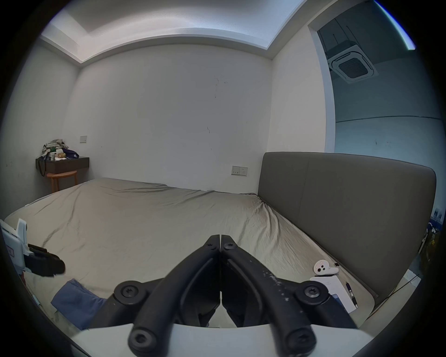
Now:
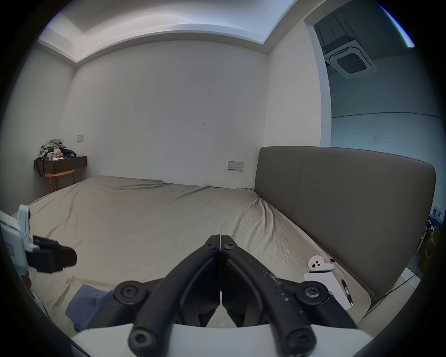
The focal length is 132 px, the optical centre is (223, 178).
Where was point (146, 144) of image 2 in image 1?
[150, 147]
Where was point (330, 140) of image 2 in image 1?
[334, 145]
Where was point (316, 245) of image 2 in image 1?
[320, 249]
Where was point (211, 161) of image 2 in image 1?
[215, 166]
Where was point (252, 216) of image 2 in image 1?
[257, 221]
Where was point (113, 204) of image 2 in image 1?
[117, 207]
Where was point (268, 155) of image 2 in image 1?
[272, 161]
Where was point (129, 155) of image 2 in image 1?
[133, 158]
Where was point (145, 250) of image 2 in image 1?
[151, 255]
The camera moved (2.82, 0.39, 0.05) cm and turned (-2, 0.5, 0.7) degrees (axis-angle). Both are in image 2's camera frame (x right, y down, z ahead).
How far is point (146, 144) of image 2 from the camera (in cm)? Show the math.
Match in image 1: (150, 147)
Lens distortion: too large to triangulate
Estimated depth ≈ 126.3 cm
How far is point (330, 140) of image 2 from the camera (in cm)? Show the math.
Match in image 1: (334, 145)
Lens distortion: too large to triangulate
Estimated depth ≈ 65.6 cm
